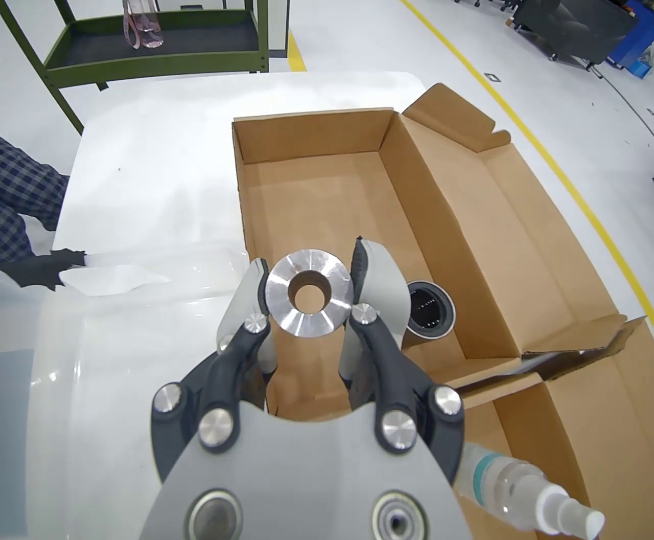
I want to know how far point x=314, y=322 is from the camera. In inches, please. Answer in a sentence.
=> In this image, the depth of point x=314, y=322 is roughly 4 in.
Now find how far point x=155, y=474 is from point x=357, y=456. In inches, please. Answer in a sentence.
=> The distance from point x=357, y=456 to point x=155, y=474 is 10 in.
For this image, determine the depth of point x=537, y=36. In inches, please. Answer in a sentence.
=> The distance from the camera to point x=537, y=36 is 94 in.
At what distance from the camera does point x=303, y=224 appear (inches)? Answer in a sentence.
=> The distance between the lens and point x=303, y=224 is 12 in.
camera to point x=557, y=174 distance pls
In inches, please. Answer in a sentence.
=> The distance between the lens and point x=557, y=174 is 53 in.
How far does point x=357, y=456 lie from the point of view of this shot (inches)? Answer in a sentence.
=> From the lens, point x=357, y=456 is about 2 in away.
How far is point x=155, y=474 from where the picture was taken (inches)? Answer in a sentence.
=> The camera sees point x=155, y=474 at a depth of 8 in.
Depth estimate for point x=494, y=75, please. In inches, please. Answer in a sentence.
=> The camera sees point x=494, y=75 at a depth of 72 in.
